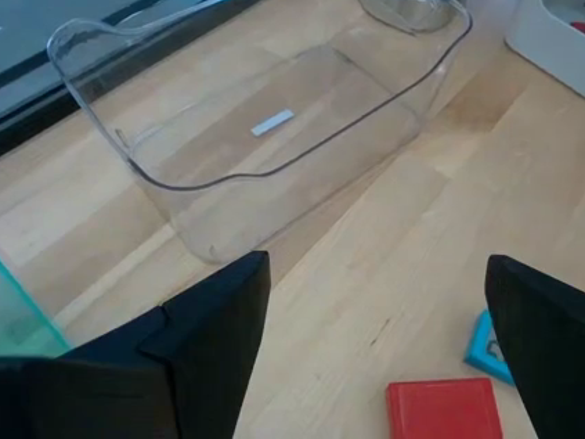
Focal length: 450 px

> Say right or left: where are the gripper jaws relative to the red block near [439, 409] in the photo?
Left
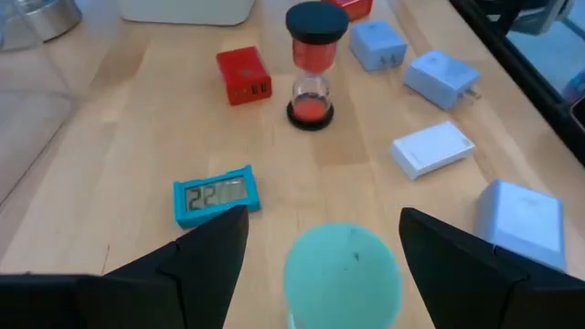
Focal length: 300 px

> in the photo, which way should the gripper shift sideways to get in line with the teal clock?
Left
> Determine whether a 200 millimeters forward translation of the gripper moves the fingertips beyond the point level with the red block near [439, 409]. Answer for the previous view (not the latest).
Yep
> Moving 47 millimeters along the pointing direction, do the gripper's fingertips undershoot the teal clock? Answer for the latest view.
Yep
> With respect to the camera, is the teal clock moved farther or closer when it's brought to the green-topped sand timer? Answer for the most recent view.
Closer
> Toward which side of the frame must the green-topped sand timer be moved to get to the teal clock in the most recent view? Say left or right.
Left
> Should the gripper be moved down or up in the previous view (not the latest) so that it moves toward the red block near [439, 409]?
Down
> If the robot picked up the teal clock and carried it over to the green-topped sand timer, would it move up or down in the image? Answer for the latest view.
Down
